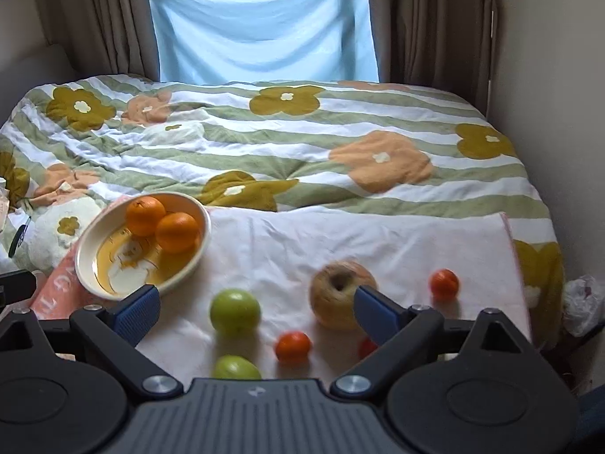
I need the width of the green fruit at (235, 310). [millimeters] A rough figure will do. 52 mm.
From the camera, how far is the flowered quilt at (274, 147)? [millimeters] A rough figure will do. 964 mm.
Please report the distance between the lens and the bowl. [millimeters] A rough figure will do. 436 mm.
